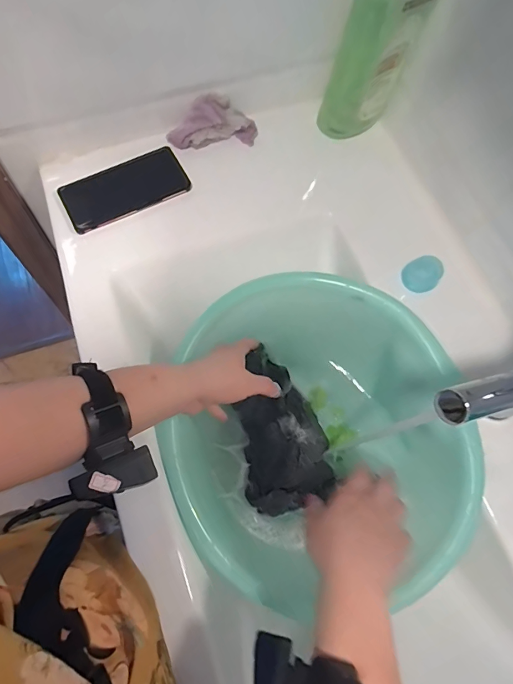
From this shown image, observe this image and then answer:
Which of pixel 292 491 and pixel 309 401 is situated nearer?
pixel 292 491

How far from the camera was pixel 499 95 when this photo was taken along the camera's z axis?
1.646 ft

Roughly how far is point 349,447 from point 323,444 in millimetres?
47

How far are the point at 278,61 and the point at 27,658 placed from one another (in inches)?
28.30

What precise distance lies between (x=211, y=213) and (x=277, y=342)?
203 millimetres

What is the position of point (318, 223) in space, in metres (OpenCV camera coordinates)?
(0.084, -0.169, 0.600)

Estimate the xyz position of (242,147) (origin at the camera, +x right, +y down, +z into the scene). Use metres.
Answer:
(-0.025, -0.288, 0.611)

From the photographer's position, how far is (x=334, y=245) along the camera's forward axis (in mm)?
608

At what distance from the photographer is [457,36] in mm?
508

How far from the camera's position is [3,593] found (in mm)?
238

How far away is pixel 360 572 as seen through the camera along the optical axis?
33.3 cm

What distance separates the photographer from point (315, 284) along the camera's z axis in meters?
0.507

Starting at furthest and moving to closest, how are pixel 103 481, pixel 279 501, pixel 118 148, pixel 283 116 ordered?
1. pixel 283 116
2. pixel 118 148
3. pixel 279 501
4. pixel 103 481

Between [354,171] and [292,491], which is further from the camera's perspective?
[354,171]

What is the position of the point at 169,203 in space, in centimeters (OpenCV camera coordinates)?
(-12.3, -19.1, 55.5)

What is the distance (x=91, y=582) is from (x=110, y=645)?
0.165 feet

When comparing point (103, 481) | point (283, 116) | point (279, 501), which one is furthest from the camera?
point (283, 116)

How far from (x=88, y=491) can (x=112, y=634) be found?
0.103m

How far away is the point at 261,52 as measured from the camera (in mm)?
591

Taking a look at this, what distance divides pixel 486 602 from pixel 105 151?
78.8cm

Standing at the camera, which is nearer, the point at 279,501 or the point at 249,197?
the point at 279,501

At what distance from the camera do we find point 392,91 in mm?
585

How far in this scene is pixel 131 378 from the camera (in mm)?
334
